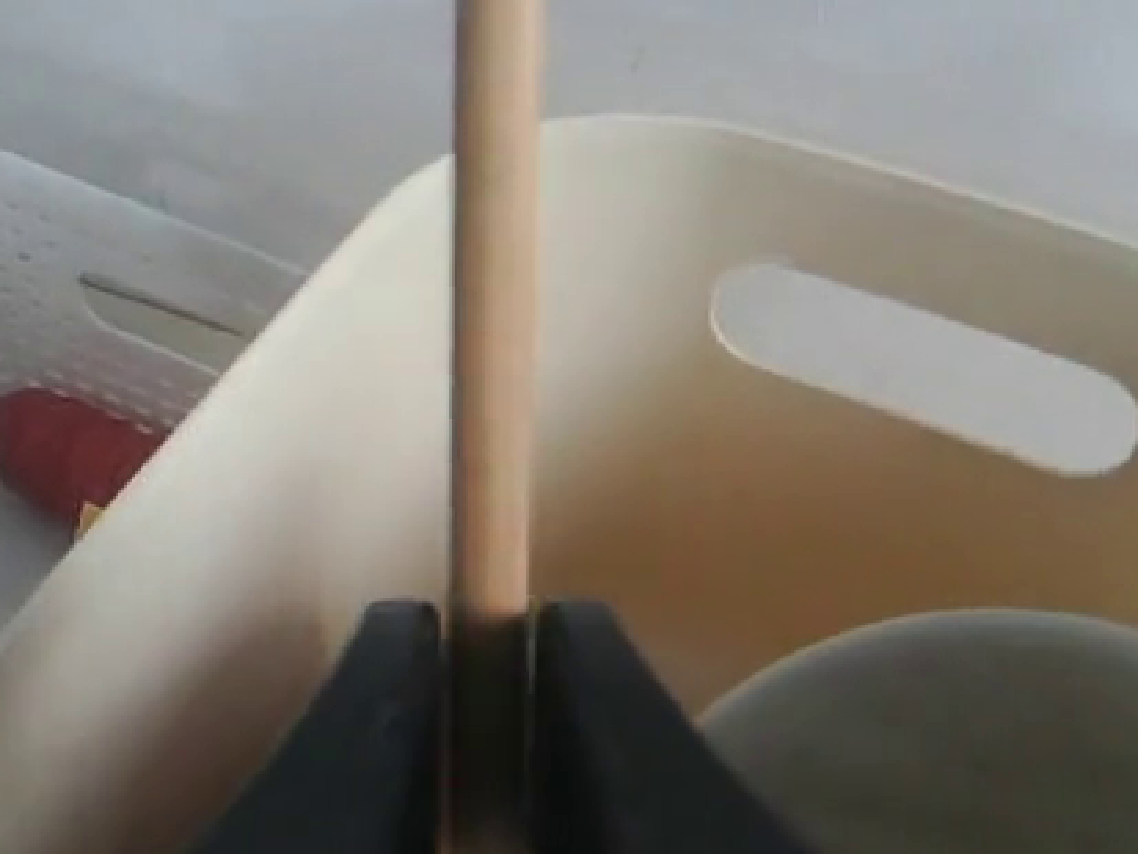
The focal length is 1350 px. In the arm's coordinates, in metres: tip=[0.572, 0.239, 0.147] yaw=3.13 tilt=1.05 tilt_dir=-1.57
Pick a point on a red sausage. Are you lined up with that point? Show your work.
Red sausage: pixel (70, 453)
Going straight down, the gripper lands at: (496, 701)
Error right in the image ≈ -0.103 m
Error up in the image ≈ 0.138 m
Image right, in the arm's axes = (cos(yaw), sin(yaw)) = (cos(3.13), sin(3.13)) = (-1.000, 0.012)
Image up, in the arm's axes = (-sin(yaw), cos(yaw)) = (-0.012, -1.000)
Move = error right × image right + error up × image up = -0.103 × (-1.000, 0.012) + 0.138 × (-0.012, -1.000) = (0.101, -0.139) m
Target = tip + move = (0.572, 0.239) + (0.101, -0.139) = (0.673, 0.100) m
Length of the move = √(0.101² + (-0.139)²) = 0.172 m
Lined up (within 0.02 m)? 0.172 ≥ 0.02, so no
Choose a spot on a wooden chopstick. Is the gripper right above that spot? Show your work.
Wooden chopstick: pixel (502, 130)
Going straight down, the gripper lands at: (496, 701)
Error right in the image ≈ 0.000 m
Error up in the image ≈ 0.020 m
Image right, in the arm's axes = (cos(yaw), sin(yaw)) = (cos(3.13), sin(3.13)) = (-1.000, 0.012)
Image up, in the arm's axes = (-sin(yaw), cos(yaw)) = (-0.012, -1.000)
Move = error right × image right + error up × image up = 0.000 × (-1.000, 0.012) + 0.020 × (-0.012, -1.000) = (0.000, -0.020) m
Target = tip + move = (0.572, 0.239) + (0.000, -0.020) = (0.572, 0.219) m
Length of the move = √(0.000² + (-0.020)²) = 0.02000 m
Lined up (within 0.02 m)? 0.02000 ≥ 0.02, so no
